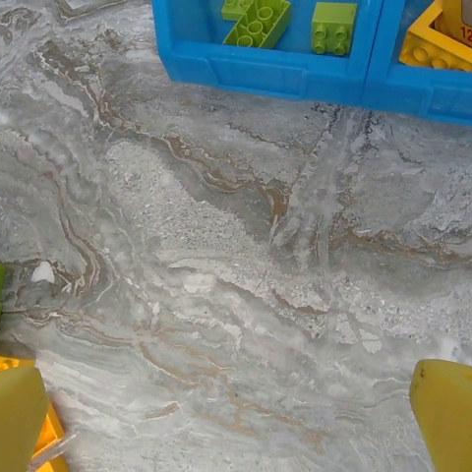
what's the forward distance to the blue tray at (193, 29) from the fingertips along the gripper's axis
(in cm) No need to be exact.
About 28 cm, forward only.
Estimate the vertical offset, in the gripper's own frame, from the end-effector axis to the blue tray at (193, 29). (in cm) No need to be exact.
You'd move 9 cm up.
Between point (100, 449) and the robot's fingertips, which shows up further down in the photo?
In the photo, point (100, 449) appears further down.
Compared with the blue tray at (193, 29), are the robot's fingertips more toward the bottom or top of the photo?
The robot's fingertips are nearer the bottom of the photo than the blue tray at (193, 29).
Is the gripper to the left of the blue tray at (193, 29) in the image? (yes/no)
no
